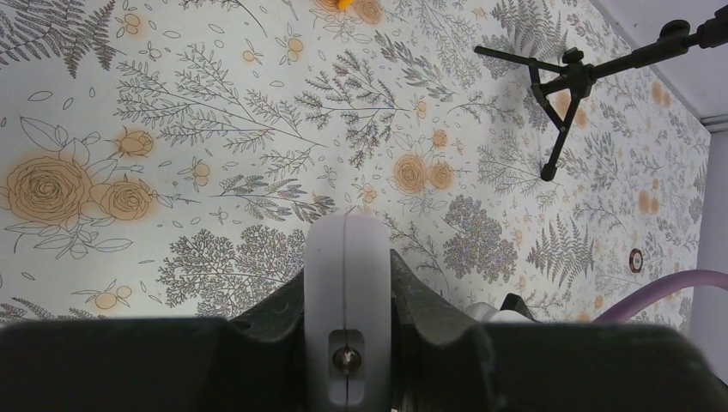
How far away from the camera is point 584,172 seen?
1.724 ft

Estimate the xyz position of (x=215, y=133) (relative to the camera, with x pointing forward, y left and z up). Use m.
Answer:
(0.275, 0.112, 0.057)

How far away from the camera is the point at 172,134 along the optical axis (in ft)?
0.854

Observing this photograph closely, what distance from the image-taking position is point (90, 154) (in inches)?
9.29

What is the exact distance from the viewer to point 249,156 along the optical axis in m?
0.287

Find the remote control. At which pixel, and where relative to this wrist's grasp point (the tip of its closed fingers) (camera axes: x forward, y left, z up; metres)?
[347, 249], offset (-0.081, 0.001, 0.011)

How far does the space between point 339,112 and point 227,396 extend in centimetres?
30.7

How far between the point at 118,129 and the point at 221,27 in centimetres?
10.7

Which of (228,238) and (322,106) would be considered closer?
(228,238)

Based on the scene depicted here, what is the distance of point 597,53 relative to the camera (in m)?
0.551

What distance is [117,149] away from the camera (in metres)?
0.243

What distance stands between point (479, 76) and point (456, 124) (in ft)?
0.228

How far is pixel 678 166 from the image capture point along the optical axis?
2.273 feet

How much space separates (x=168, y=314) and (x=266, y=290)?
0.070 metres

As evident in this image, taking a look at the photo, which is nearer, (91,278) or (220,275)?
(91,278)

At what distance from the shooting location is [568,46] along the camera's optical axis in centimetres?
51.3

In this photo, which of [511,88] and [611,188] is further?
[611,188]

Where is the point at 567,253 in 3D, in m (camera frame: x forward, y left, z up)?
(0.501, -0.275, -0.060)
